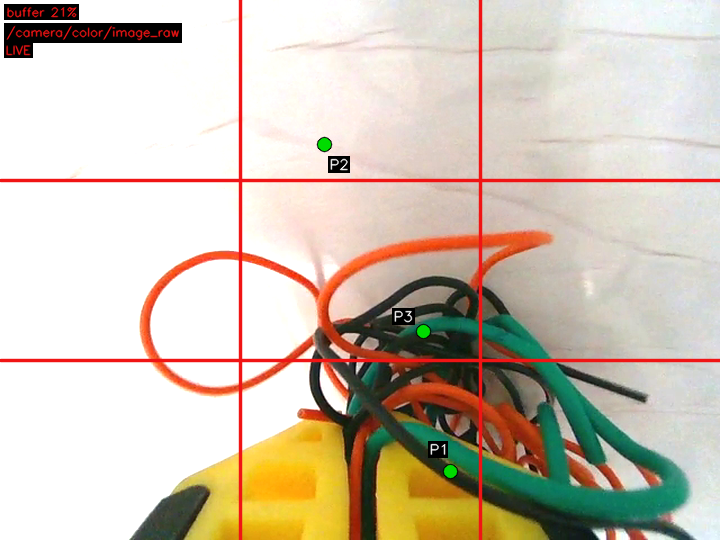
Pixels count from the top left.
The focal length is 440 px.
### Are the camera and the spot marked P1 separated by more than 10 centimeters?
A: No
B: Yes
A

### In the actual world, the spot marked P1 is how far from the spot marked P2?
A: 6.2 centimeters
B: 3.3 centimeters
A

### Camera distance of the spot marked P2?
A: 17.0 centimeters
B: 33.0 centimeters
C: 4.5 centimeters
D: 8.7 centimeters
D

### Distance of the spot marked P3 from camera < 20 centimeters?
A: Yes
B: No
A

